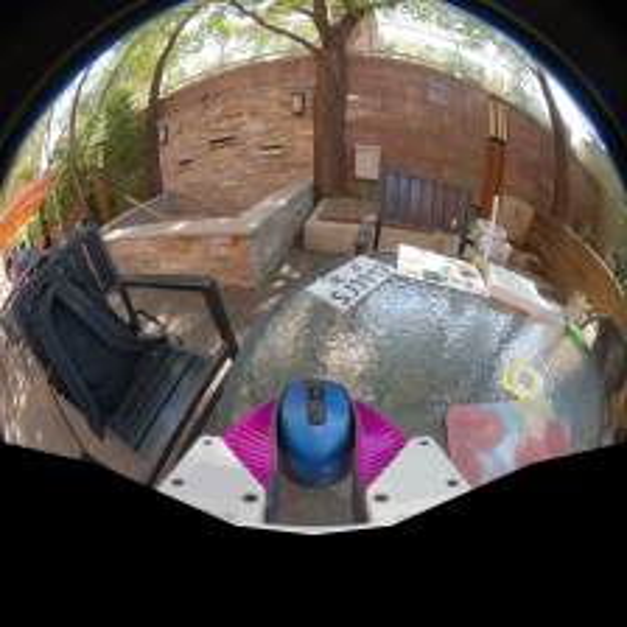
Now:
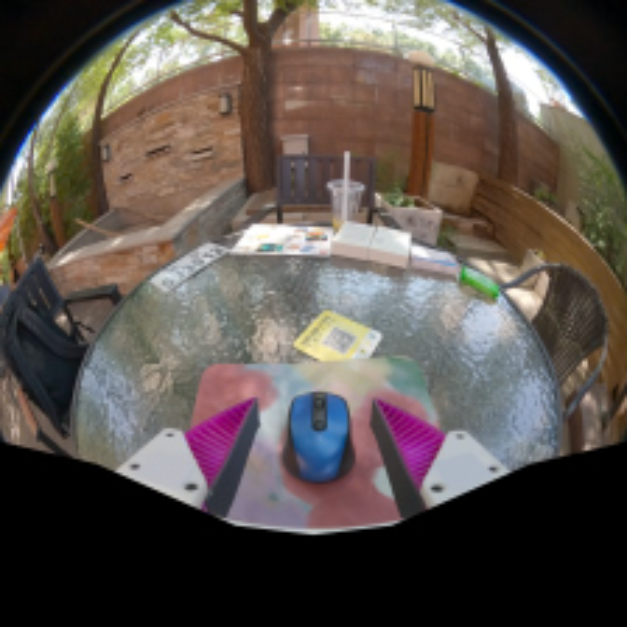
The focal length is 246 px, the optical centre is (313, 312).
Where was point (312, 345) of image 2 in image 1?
[512, 385]
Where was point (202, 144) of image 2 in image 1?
[272, 140]
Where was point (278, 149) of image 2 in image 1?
[350, 158]
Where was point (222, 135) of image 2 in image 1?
[293, 135]
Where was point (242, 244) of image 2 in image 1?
[404, 267]
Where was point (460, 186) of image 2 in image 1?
[518, 218]
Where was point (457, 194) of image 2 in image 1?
[515, 226]
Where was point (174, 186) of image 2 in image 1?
[238, 179]
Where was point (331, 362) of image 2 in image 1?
[526, 399]
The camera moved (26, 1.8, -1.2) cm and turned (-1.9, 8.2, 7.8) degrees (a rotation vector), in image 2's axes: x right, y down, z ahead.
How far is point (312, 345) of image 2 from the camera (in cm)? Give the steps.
Same point in image 1: (512, 385)
Lens distortion: too large to triangulate
Depth by eye ≈ 30.0 cm
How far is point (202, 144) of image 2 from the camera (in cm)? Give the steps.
Same point in image 1: (272, 140)
Lens distortion: too large to triangulate
Depth by eye ≈ 234.6 cm
